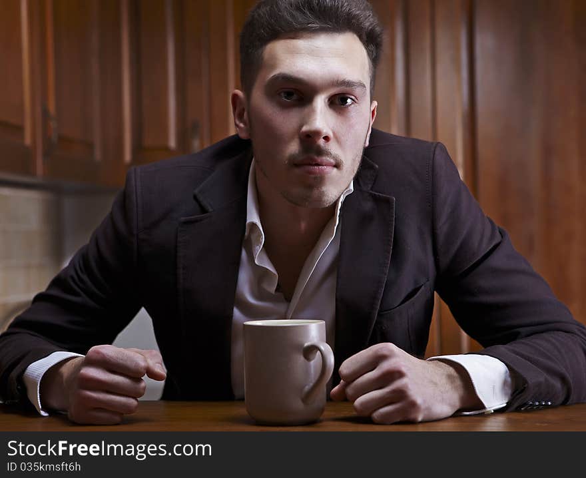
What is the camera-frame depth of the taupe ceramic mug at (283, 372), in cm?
80.2
